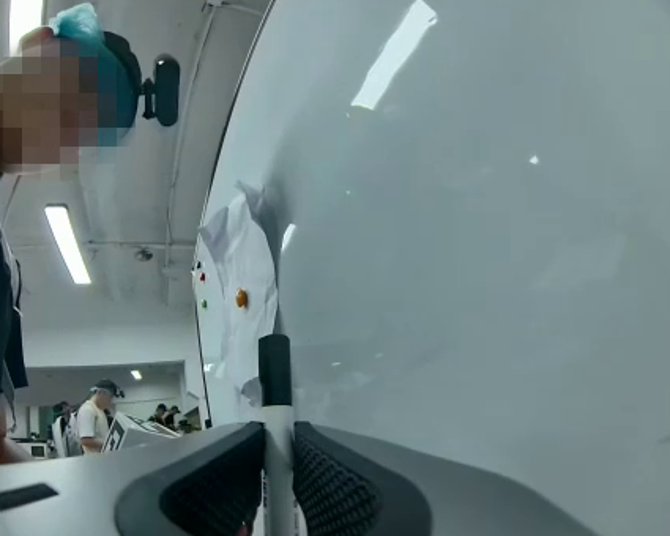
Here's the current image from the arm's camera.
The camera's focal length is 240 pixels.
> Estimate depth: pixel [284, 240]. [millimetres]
239
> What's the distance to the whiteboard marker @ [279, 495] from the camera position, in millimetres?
79
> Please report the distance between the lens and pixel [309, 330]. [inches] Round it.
8
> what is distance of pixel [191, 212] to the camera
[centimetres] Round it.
206
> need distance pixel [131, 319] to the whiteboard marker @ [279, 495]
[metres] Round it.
4.02
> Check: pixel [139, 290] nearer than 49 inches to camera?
no
